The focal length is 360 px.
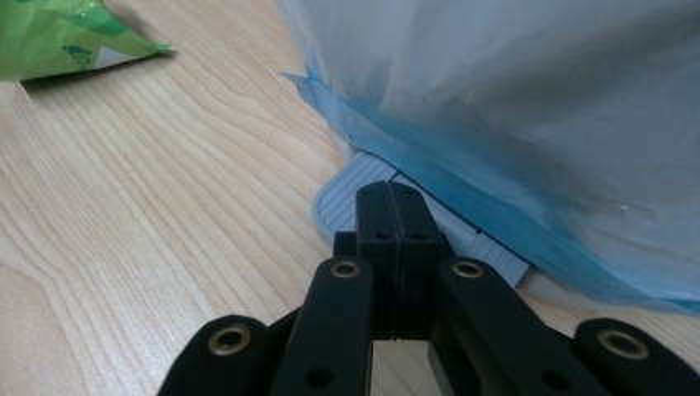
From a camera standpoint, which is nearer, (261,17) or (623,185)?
(623,185)

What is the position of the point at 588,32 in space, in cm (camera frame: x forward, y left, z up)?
(5.0, -3.4, 2.3)

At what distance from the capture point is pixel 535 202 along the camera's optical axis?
8.3cm

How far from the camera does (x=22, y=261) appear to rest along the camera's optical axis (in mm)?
147

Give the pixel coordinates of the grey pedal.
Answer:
(350, 190)

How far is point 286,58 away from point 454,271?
18.1 cm

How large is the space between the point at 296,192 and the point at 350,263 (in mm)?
89

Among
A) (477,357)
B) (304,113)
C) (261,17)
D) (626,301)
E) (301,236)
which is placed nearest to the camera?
(477,357)

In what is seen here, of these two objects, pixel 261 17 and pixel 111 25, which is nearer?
pixel 111 25

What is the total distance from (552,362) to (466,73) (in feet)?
0.165

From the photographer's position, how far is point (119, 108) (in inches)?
7.70

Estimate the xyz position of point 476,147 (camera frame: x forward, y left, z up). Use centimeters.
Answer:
(8.2, -2.9, 1.1)

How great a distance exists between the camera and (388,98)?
0.090 metres

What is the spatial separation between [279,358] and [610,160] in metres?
0.067

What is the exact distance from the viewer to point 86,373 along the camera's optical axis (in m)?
0.122

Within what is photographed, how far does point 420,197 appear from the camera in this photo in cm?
9.3

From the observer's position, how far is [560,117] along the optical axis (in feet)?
0.203

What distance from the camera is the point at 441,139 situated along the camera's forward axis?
0.088m
